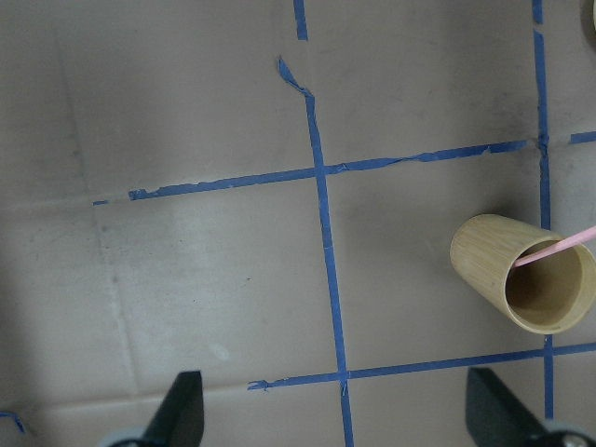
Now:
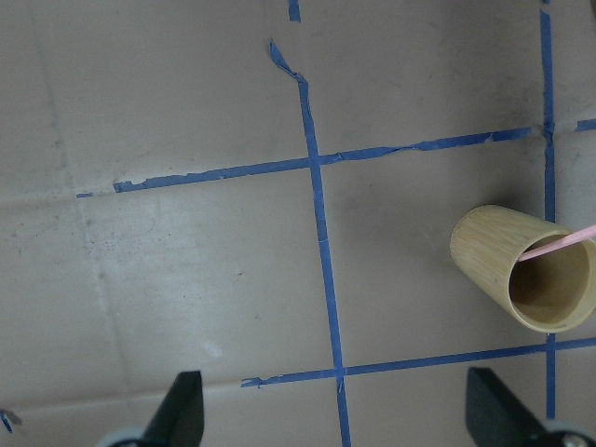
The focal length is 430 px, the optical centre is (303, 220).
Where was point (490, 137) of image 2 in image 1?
[487, 149]
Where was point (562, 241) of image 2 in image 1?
[555, 247]
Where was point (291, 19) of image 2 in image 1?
[299, 38]
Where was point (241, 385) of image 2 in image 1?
[248, 387]
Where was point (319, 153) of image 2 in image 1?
[325, 163]
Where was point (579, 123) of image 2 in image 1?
[572, 136]
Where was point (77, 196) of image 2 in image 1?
[94, 203]
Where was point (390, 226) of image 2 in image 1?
[392, 234]
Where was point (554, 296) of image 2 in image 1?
[549, 300]
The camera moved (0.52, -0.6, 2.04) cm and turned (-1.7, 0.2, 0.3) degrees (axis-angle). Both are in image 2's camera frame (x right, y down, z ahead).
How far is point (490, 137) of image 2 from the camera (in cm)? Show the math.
Match in image 1: (487, 149)
Lens distortion: small
Without the rotation = (487, 149) rotated by (1.7, -0.2, -0.3) degrees = (486, 135)
Disparity in x = 486 - 490 = -4 px, too small to triangulate
Depth ≈ 43.4 cm
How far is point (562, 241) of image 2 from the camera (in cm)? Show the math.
Match in image 1: (555, 247)
Lens distortion: small
Without the rotation = (555, 247) rotated by (1.7, -0.2, -0.3) degrees = (553, 233)
Disparity in x = 553 - 562 = -9 px, too small to triangulate
Depth ≈ 32.9 cm
